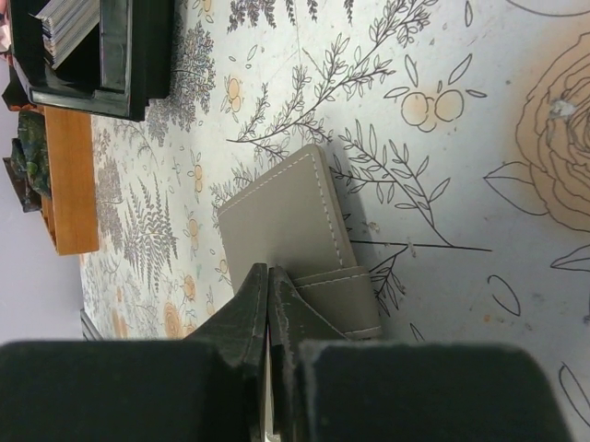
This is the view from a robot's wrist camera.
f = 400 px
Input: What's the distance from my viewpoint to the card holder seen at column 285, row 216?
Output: 14.9 cm
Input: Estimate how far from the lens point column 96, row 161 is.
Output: 46.1 cm
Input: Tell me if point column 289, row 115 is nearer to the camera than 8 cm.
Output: No
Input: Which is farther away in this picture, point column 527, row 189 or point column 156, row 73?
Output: Point column 156, row 73
